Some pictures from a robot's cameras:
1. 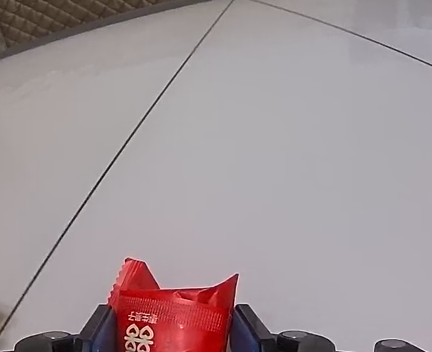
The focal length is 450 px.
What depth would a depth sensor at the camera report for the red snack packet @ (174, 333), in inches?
About 5.1 inches
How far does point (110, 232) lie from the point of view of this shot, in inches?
About 9.0 inches
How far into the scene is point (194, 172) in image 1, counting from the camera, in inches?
About 9.8 inches
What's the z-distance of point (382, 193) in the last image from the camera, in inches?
About 8.6 inches
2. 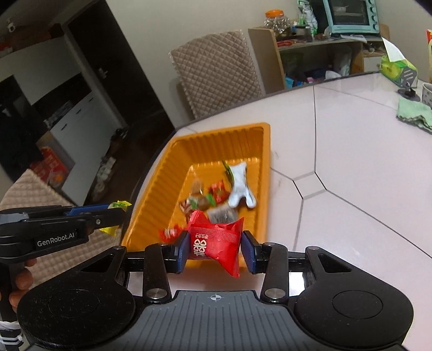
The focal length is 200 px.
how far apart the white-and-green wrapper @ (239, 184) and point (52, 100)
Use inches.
About 99.5 inches
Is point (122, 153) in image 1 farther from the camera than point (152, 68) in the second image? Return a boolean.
False
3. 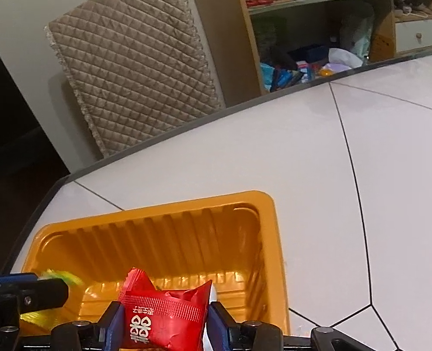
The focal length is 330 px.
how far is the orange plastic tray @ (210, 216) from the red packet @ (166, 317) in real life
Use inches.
About 5.3 inches
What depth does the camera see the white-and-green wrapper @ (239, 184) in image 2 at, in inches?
About 13.3 inches
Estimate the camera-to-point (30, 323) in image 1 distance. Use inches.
About 7.6 inches
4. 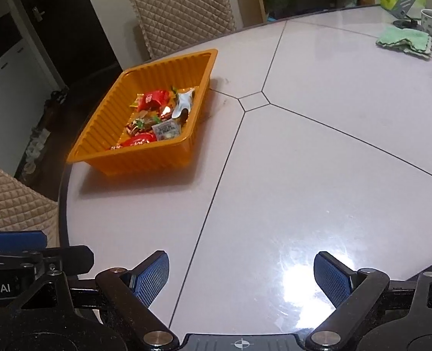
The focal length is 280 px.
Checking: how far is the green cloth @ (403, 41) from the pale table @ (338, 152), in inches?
About 14.5 inches
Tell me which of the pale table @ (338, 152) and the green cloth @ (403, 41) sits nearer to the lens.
The pale table
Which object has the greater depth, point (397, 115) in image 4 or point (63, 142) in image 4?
Point (63, 142) in image 4
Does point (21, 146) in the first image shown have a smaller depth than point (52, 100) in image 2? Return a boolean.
True
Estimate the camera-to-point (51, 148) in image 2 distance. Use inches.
About 61.4 inches
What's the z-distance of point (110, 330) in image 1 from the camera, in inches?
About 4.7 inches
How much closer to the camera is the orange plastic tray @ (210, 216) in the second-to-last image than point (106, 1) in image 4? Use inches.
38.6 inches
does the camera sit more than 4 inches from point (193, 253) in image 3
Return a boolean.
True
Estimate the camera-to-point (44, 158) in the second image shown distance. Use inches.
About 61.4 inches
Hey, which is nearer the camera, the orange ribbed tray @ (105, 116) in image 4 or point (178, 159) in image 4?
Point (178, 159) in image 4
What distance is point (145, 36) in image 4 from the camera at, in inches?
About 47.7 inches
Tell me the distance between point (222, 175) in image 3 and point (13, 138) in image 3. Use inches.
About 113.2 inches
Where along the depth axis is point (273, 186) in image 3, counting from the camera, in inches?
About 13.9 inches
